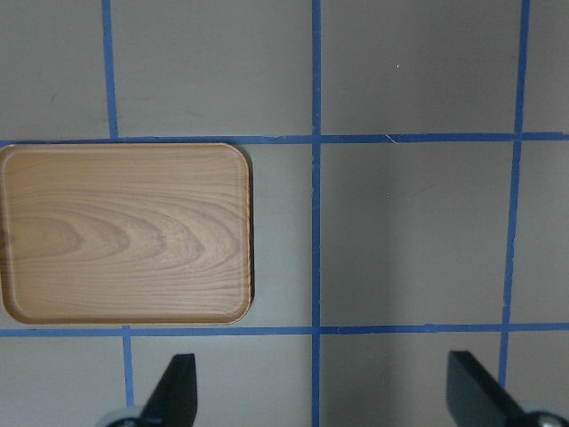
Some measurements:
Identify whether the tray @ (123,233) is left or right of the gripper in the image. -> Pretty sure it's left.
Along the gripper's pointing direction, how far is the fingertip plane from the tray @ (123,233)? In inches, please. -> 13.7 in in the pointing direction.
